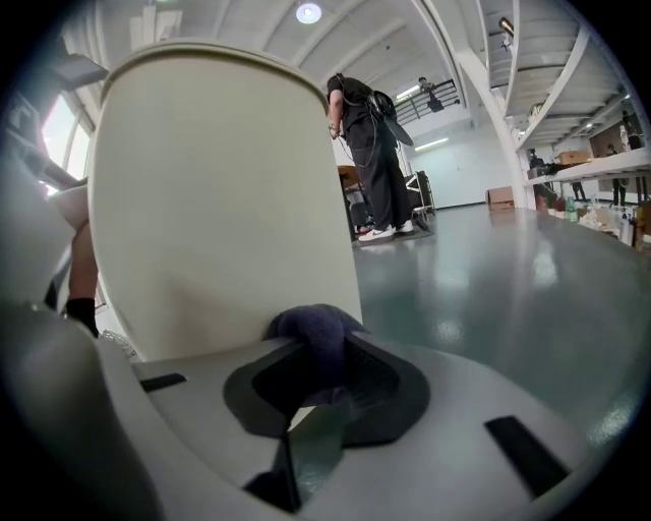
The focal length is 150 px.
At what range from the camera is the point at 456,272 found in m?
0.383

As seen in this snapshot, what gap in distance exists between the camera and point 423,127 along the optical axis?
3126 mm

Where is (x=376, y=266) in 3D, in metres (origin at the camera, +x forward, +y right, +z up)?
(0.640, 0.214, -0.045)

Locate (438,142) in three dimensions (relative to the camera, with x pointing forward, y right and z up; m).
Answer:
(3.647, 3.643, 3.673)

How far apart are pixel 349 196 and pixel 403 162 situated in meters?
1.947

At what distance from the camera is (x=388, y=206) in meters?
1.093

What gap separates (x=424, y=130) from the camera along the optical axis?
3.145 metres

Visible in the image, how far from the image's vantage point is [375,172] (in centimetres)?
104.0

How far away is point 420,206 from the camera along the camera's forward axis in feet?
7.190

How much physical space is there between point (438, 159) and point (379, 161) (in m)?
4.995

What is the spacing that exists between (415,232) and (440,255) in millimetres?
742

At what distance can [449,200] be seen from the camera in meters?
4.118

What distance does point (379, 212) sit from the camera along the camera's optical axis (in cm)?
112.0

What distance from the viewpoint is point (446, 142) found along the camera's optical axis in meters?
3.493

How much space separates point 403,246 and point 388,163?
2.293 feet

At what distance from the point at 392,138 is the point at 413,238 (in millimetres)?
816

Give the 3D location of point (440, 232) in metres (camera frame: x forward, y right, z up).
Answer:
(0.983, 0.848, 0.172)
